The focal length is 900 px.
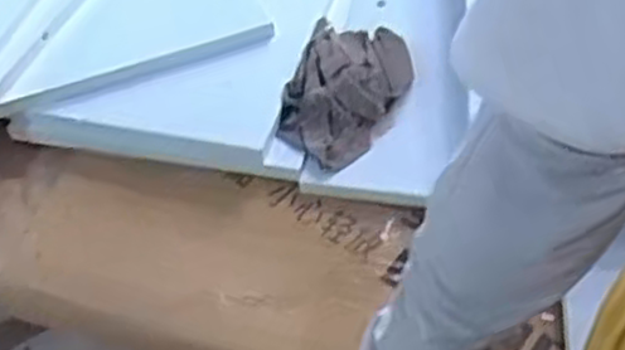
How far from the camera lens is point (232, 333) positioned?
779 millimetres

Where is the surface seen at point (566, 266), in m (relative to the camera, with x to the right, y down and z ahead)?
(0.142, 0.051, 0.496)

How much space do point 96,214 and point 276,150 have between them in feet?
0.59

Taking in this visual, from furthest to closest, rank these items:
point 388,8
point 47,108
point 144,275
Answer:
1. point 388,8
2. point 47,108
3. point 144,275

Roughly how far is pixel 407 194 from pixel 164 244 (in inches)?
8.95

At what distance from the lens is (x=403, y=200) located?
83.1 cm

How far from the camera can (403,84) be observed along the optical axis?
2.954 feet

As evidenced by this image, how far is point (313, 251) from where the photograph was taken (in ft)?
2.71

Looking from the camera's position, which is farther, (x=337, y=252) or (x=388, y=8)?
(x=388, y=8)

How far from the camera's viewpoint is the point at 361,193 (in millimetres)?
843

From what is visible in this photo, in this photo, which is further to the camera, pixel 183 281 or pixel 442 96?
pixel 442 96

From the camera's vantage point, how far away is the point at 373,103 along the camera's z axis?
89.4 cm

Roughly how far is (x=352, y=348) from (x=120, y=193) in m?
0.27

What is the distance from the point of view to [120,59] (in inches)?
44.31

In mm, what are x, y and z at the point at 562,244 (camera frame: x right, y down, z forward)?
(133, 37, 471)

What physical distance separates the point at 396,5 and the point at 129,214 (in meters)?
0.38

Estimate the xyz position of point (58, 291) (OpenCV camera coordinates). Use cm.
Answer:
(-22.4, 10.3, 79.7)

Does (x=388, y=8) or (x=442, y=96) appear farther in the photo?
(x=388, y=8)

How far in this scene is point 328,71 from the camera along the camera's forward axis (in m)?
0.90

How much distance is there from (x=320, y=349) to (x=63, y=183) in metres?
0.29

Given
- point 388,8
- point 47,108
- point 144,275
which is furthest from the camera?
point 388,8

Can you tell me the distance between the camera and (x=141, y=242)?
0.82 meters

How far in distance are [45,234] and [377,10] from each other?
43.3cm
